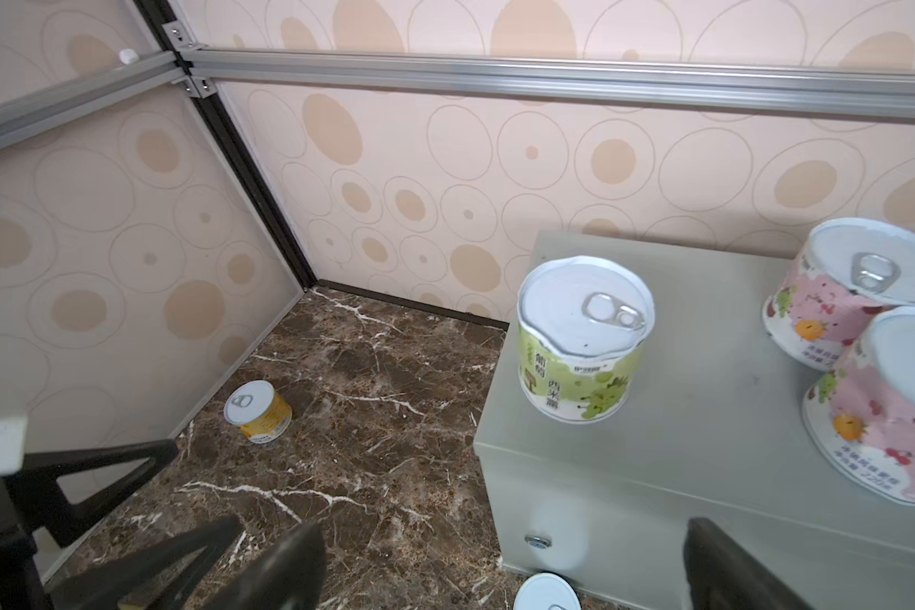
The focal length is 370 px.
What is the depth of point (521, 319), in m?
0.201
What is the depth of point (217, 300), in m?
0.720
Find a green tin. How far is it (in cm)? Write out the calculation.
Location: (582, 339)
Endpoints: (517, 339), (646, 339)
Size in the image = 646 - 517 = 129 px
Actual size ~ 6.6 cm
Distance = focal length * actual size / size in the image = 370 * 6.6 / 129 = 18.9 cm
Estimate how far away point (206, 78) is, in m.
0.587
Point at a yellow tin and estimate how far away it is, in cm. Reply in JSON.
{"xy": [258, 411], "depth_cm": 58.6}
